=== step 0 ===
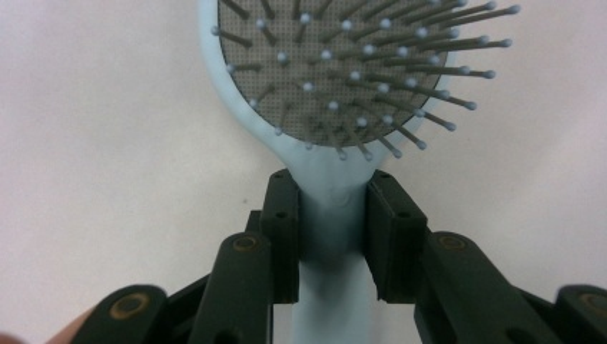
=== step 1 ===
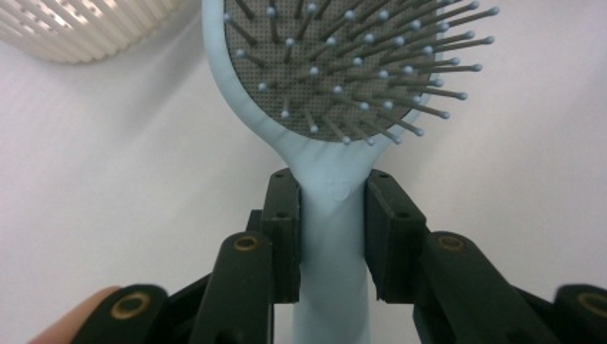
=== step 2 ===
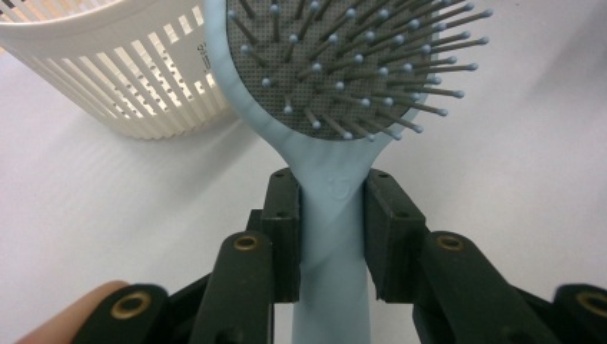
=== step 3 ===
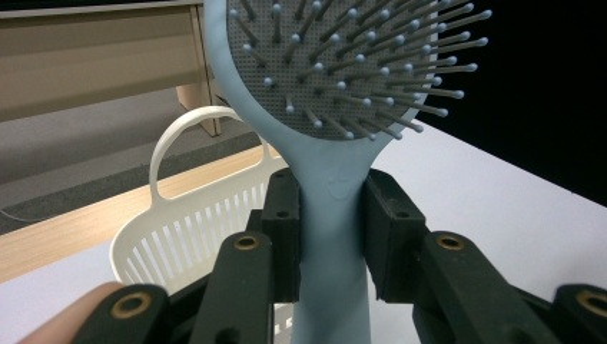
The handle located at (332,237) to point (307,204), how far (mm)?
around 12 millimeters
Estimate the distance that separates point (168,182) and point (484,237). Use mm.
around 408 millimeters
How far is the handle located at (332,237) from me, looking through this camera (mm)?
around 88 millimeters
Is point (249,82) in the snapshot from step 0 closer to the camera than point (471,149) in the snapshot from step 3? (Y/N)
Y
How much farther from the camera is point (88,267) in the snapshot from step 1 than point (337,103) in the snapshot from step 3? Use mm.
82 millimeters
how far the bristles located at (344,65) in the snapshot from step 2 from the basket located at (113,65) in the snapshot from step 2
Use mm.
around 124 millimeters
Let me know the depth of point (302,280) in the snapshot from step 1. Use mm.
around 92 millimeters
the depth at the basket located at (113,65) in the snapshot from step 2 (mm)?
around 147 millimeters
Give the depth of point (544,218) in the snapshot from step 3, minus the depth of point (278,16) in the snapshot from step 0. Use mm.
286 millimeters
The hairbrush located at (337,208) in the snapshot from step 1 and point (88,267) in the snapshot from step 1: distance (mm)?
around 150 millimeters
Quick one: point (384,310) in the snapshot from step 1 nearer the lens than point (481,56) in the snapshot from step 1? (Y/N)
Y
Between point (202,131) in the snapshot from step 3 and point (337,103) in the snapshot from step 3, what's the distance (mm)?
around 1946 millimeters
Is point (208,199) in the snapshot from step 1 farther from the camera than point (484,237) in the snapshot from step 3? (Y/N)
N
